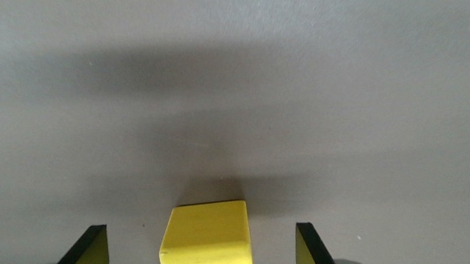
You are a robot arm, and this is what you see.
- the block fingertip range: 2.1 cm
